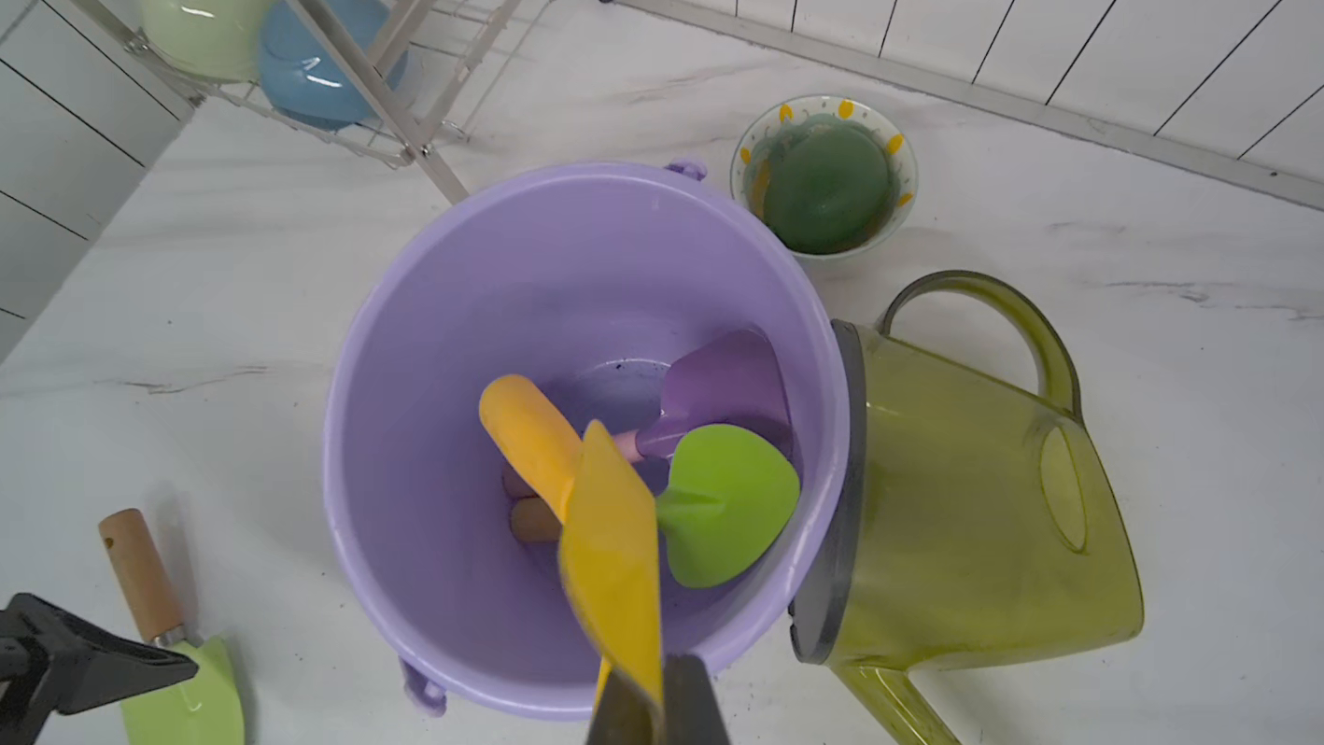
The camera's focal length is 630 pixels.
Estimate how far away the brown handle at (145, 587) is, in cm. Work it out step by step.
Actual size ≈ 7.8 cm
Edges: (116, 512), (164, 634)
Apparent size = √((164 − 116)² + (634 − 512)²) = 131 px
Depth = focal length × actual size ÷ apparent size = 630 × 7.8 ÷ 131 = 37.5 cm
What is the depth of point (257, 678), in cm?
39.3
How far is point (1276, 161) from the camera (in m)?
0.454
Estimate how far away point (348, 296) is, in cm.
48.5
